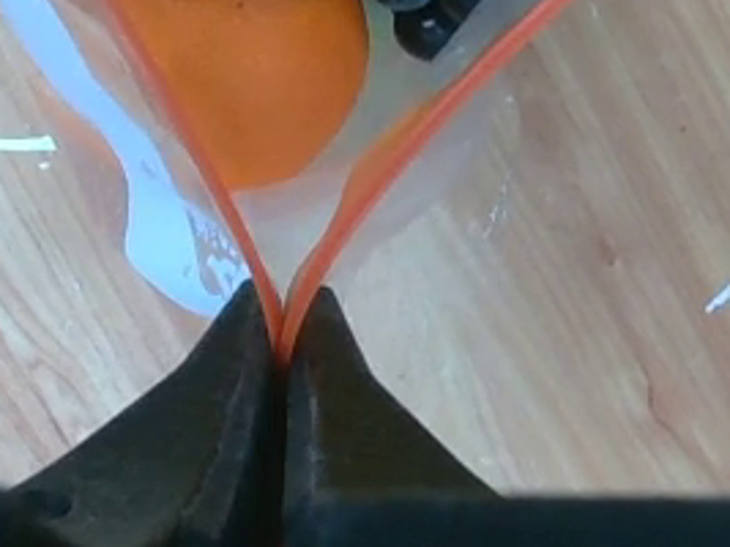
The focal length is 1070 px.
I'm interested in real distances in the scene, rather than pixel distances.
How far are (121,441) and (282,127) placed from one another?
0.116 metres

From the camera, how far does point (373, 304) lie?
366 mm

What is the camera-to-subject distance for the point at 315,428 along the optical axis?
9.3 centimetres

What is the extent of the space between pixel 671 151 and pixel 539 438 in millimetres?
110

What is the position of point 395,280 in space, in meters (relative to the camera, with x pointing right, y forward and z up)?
(0.010, 0.365, -0.002)

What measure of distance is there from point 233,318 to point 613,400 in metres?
0.277

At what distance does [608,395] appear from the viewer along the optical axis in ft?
1.250

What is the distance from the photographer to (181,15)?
7.26 inches

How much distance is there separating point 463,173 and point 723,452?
0.456 feet

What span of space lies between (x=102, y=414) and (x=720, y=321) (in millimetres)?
217

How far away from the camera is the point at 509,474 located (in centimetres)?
38.3

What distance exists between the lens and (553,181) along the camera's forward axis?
0.363 metres

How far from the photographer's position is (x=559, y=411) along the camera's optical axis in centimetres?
38.0

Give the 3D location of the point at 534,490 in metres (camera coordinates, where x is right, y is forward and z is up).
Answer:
(0.061, 0.393, -0.077)

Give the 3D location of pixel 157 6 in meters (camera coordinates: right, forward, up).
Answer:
(-0.037, 0.183, 0.047)

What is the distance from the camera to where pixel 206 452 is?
0.287ft

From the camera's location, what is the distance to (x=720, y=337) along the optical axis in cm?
38.1
